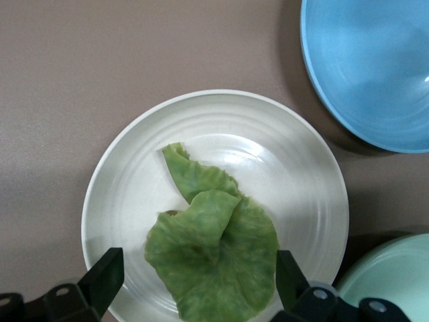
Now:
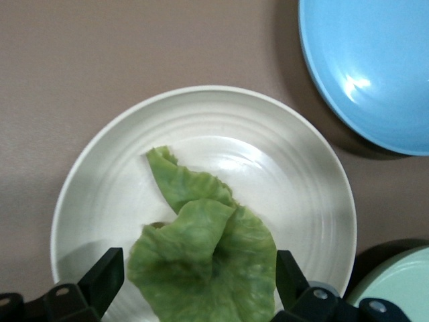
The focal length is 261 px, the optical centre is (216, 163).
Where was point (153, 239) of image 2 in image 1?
[168, 225]
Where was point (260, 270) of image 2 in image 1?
[262, 254]
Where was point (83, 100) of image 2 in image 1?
[105, 101]
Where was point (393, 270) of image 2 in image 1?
[381, 255]
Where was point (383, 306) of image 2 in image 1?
on the gripper
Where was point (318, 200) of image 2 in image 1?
[315, 193]
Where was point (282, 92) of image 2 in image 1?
[284, 94]
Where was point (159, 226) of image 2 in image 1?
[174, 213]
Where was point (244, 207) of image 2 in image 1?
[248, 198]
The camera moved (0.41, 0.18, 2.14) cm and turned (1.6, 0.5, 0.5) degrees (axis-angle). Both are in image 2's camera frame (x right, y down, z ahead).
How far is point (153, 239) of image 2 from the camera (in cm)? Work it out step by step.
Match in image 1: (168, 225)
Lens distortion: small
Corrected for the turn = (168, 225) rotated by (-1.6, -0.5, -0.5) degrees = (166, 233)
Parallax in x = 166 - 153 = 13 px
Pixels from centre = 166 - 216 = -50 px
Depth = (focal length * move right - pixels from centre * move ahead) / parallax = (261 * 0.41 - (-50) * 2.14) / 13 = (107.01 - (-107)) / 13 = 214.01 / 13 = 16.5 cm
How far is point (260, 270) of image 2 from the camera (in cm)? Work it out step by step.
Match in image 1: (262, 254)
Lens distortion: small
Corrected for the turn = (262, 254) rotated by (-1.6, -0.5, -0.5) degrees = (261, 262)
Parallax in y = 262 - 270 = -8 px, too small to triangulate
Depth ≈ 18.7 cm
